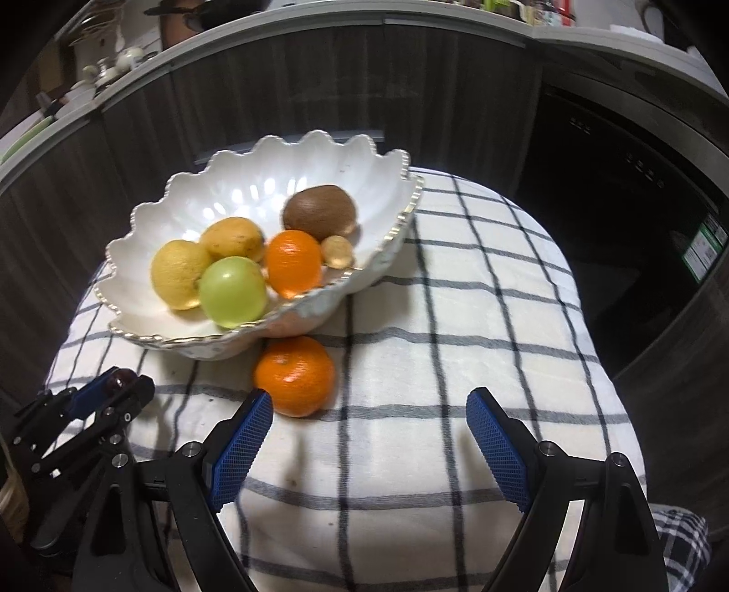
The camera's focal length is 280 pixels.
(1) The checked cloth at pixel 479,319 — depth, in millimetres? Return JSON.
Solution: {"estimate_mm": 196}
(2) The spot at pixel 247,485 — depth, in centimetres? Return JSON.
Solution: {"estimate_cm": 12.8}
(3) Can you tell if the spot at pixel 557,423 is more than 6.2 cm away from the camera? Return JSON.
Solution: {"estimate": true}
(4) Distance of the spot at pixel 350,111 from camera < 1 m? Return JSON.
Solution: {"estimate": true}
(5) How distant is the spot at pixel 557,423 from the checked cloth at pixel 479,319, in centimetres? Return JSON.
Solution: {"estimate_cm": 9.6}
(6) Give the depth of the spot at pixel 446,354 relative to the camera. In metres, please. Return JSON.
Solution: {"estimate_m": 0.180}
